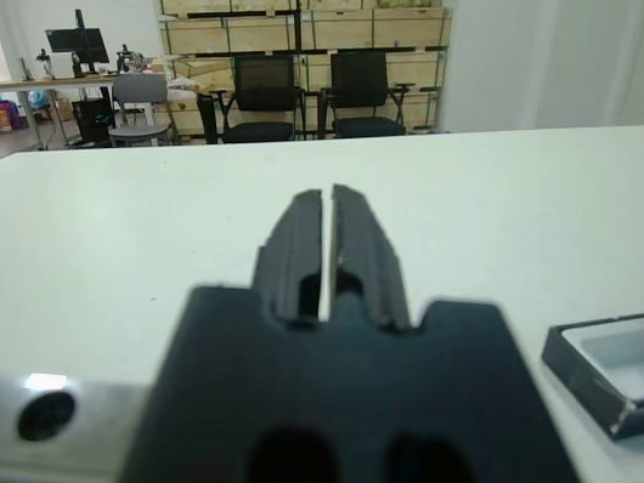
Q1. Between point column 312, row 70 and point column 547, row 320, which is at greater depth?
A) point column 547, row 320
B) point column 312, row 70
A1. B)

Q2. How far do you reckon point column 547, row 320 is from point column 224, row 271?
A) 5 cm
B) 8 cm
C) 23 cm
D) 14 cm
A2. C)

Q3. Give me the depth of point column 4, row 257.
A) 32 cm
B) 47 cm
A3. A)

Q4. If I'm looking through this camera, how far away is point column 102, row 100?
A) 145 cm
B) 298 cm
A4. B)

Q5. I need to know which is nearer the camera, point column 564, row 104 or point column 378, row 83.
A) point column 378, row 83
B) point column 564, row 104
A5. B)

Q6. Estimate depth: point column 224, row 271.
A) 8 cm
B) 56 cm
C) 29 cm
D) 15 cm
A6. C)

